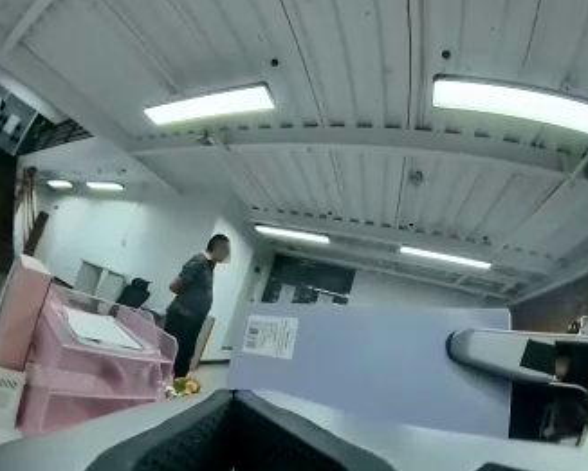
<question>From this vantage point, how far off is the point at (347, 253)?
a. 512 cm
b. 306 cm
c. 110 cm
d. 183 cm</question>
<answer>a</answer>
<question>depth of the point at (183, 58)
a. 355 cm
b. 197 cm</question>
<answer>b</answer>
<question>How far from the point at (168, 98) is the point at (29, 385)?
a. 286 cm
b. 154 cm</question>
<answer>a</answer>
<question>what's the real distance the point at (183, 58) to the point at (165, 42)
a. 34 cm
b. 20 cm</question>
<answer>b</answer>
